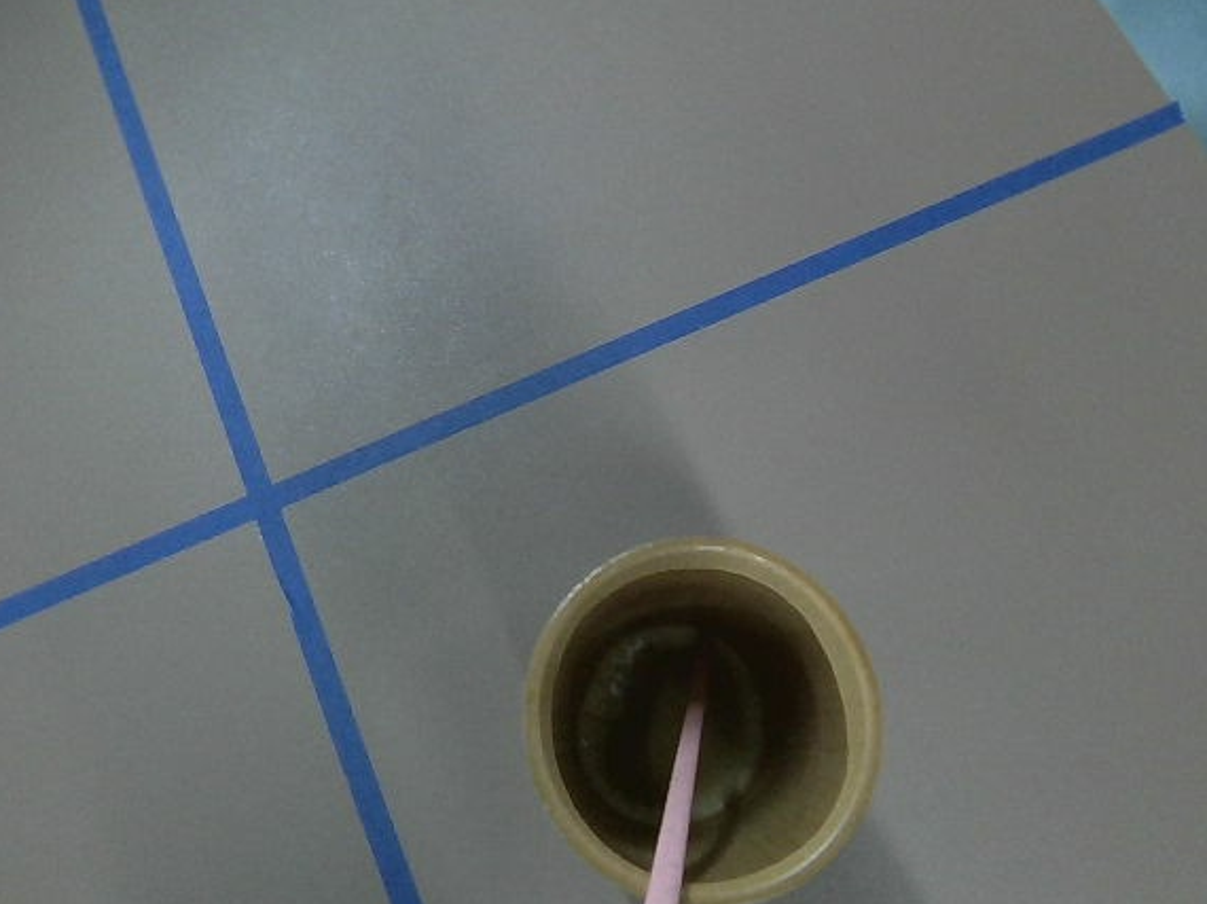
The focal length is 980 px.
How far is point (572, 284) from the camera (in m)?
0.386
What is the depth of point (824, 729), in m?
0.250
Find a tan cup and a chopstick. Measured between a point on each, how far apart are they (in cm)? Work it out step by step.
Tan cup: at (820, 653), depth: about 23.7 cm
Chopstick: at (678, 826), depth: about 22.7 cm
Gap across the image: about 5.2 cm
Depth gap = 23.7 - 22.7 = 1.0 cm
Total distance = sqrt(gap across the image^2 + depth gap^2) = sqrt(5.2^2 + 1.0^2) = 5.3 cm
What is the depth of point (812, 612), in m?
0.228
